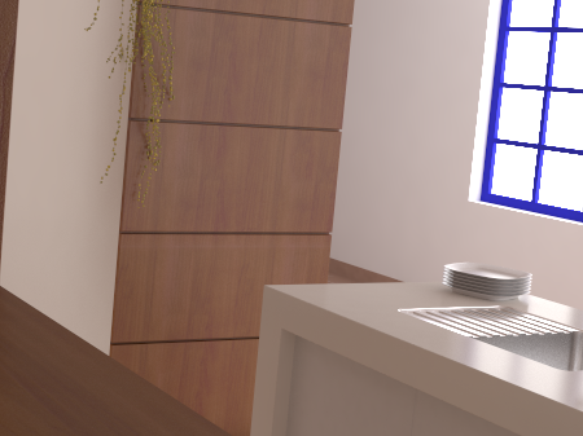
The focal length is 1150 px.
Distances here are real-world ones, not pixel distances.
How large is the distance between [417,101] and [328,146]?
3.24 metres

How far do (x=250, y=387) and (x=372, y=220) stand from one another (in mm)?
3665

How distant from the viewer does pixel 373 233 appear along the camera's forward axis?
7929mm

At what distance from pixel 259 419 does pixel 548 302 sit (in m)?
0.92

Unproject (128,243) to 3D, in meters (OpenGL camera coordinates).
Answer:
(-0.57, -0.09, -4.01)

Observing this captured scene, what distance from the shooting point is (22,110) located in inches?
190

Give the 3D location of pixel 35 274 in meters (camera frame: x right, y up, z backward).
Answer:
(-1.05, -0.24, -4.67)

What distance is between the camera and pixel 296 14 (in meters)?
4.24

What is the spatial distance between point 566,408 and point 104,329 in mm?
2102

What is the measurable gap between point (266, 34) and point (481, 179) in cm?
328

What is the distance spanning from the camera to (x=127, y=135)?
3.96 m

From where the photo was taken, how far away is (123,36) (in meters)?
3.99

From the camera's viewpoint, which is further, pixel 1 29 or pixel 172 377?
pixel 172 377

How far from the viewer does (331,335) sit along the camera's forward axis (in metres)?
3.04

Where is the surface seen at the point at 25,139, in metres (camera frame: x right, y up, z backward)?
(-1.13, 0.34, -4.80)

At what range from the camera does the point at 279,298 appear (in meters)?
3.24

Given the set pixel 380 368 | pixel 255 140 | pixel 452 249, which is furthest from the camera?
pixel 452 249

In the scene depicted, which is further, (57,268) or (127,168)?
(57,268)

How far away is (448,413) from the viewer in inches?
108

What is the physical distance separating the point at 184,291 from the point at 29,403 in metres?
3.70

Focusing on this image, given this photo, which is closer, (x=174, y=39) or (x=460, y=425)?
(x=460, y=425)

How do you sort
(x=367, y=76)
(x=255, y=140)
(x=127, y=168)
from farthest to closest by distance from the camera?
(x=367, y=76), (x=255, y=140), (x=127, y=168)

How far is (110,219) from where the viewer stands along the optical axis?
4062 mm
